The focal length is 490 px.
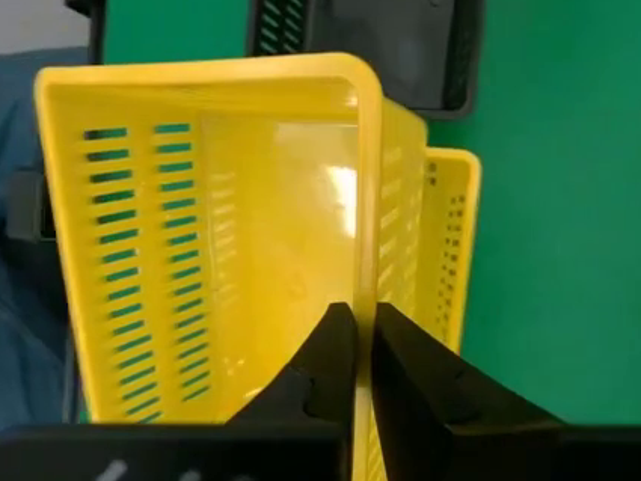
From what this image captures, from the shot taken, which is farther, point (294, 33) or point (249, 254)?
point (294, 33)

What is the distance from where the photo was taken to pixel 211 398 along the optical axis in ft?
0.683

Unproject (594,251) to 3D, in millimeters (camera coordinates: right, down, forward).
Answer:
(140, 5, 249)

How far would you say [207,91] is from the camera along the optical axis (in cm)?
12.5

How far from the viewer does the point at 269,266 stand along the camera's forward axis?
198mm

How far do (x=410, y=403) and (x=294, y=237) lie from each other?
0.123 m

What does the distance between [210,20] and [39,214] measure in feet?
0.527

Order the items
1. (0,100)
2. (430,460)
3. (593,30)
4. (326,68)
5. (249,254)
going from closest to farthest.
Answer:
(430,460), (326,68), (249,254), (593,30), (0,100)

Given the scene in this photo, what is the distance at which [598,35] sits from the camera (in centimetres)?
24.4

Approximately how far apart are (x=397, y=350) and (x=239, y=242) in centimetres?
12.9

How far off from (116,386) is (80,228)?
60 mm

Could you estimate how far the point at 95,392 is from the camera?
16.7 cm

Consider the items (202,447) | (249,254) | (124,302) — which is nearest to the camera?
(202,447)

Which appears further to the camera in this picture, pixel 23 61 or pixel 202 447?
pixel 23 61

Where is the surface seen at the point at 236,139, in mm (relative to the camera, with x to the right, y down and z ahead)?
(-32, -38, 184)

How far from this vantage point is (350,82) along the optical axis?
93mm

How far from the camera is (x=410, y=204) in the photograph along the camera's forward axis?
0.138 meters

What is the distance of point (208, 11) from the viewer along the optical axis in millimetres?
304

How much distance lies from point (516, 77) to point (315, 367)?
23.5cm

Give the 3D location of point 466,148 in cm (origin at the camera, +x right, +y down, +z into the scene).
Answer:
(7.9, -5.0, 26.4)

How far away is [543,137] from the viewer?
0.253m

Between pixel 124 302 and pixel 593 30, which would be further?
pixel 593 30

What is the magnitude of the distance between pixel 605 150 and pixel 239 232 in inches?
7.40
